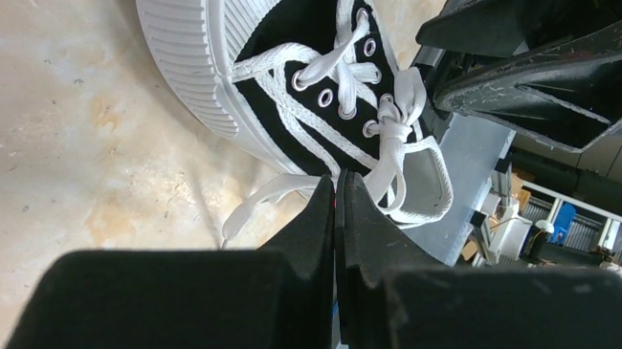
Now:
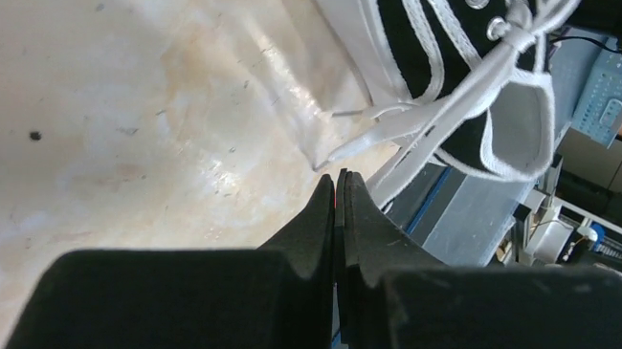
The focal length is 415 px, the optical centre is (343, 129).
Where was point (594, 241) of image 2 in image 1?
[551, 233]
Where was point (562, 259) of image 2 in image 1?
[524, 253]
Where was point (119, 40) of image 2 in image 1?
[46, 224]
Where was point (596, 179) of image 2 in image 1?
[565, 159]
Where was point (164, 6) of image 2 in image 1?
[81, 187]
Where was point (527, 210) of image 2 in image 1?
[482, 216]
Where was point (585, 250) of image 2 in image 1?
[543, 243]
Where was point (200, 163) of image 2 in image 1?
hidden
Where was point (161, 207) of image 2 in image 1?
hidden
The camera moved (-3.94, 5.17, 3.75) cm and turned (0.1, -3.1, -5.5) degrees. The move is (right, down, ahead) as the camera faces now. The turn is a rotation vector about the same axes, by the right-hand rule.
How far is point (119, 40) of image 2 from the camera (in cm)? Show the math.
Same point in image 1: (46, 224)
Lens distortion: small
Corrected for the turn = (46, 224) rotated by (-0.1, 3.1, 5.5) degrees = (71, 194)
Parallax in y = 194 - 40 = 154 px
Pixels from centre = 194 - 129 = 65 px
Depth = (focal length * move down - pixels from centre * move ahead) / parallax = (415 * 5.17 - 65 * 3.75) / 154 = (2145.55 - 243.75) / 154 = 1901.8 / 154 = 12.3 cm
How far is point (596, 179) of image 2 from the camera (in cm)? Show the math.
Same point in image 1: (565, 159)
Lens distortion: small
Corrected for the turn = (565, 159) rotated by (-0.1, 3.1, 5.5) degrees = (591, 184)
Parallax in x = 591 - 596 = -5 px, too small to triangulate
Estimated depth ~ 392.7 cm
